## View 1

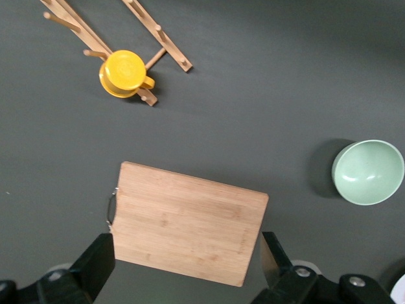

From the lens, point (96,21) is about 510 millimeters away.
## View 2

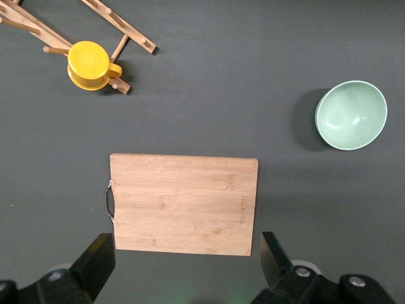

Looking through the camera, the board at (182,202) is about 577 millimeters away.
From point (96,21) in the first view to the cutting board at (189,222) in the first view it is 467 millimeters.
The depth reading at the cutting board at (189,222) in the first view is 568 millimeters.
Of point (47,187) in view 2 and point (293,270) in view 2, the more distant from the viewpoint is point (47,187) in view 2.
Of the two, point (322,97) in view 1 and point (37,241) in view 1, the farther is point (37,241) in view 1.
